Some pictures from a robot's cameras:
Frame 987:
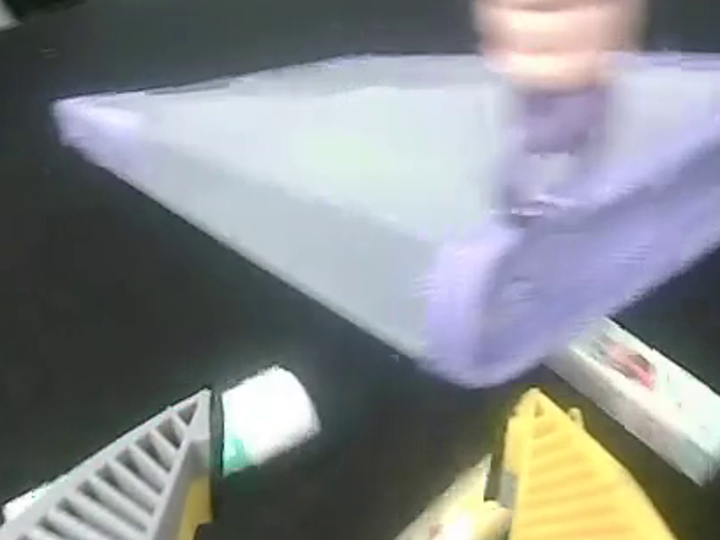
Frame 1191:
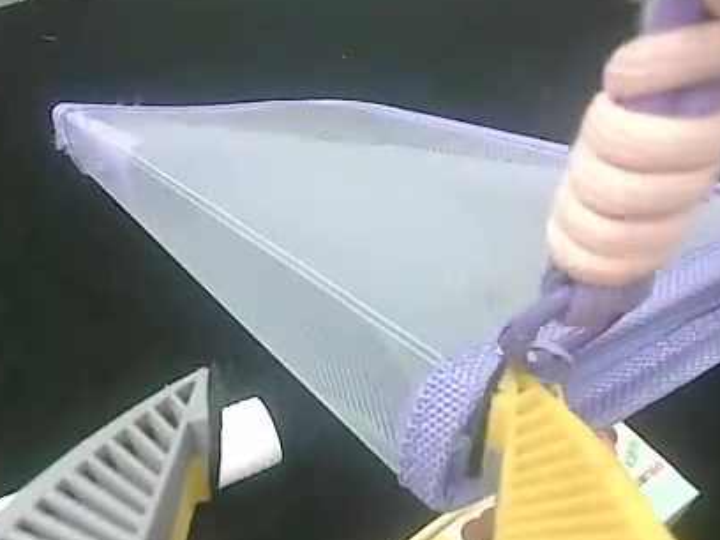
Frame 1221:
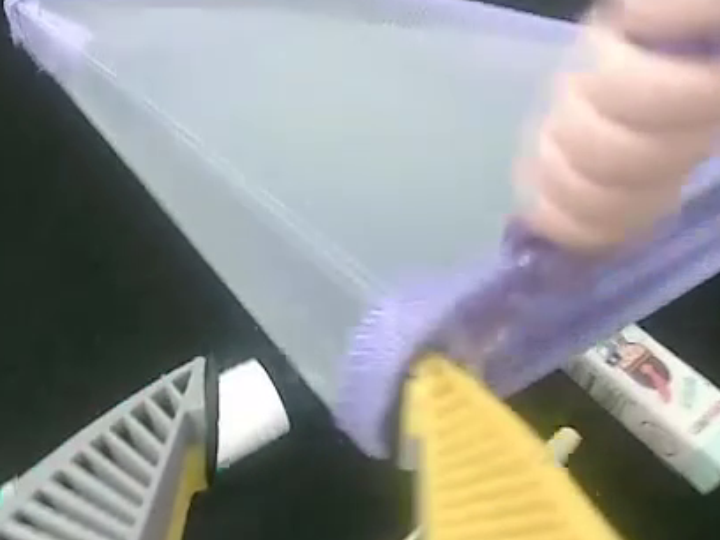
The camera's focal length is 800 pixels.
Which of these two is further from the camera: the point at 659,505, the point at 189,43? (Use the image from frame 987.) point at 189,43
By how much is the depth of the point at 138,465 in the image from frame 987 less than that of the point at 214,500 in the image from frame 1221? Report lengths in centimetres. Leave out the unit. 9.9
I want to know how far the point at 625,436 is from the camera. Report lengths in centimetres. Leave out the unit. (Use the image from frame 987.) 22.7
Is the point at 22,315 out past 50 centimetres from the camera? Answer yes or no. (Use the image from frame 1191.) no
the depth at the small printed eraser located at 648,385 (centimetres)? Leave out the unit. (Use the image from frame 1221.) 21.4
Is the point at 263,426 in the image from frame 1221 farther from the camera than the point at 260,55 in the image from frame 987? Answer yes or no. no
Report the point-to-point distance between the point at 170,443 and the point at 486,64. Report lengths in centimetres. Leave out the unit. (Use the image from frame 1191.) 33.2
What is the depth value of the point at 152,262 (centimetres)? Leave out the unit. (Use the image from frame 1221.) 25.5
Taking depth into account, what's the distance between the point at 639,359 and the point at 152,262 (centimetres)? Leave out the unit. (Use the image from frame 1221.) 14.7
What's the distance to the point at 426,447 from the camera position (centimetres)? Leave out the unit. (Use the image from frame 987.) 22.6
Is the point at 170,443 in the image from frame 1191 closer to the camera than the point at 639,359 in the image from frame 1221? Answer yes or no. yes
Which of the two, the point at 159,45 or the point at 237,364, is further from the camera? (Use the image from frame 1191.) point at 159,45
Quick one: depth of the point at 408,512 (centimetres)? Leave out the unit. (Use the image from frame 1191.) 23.3
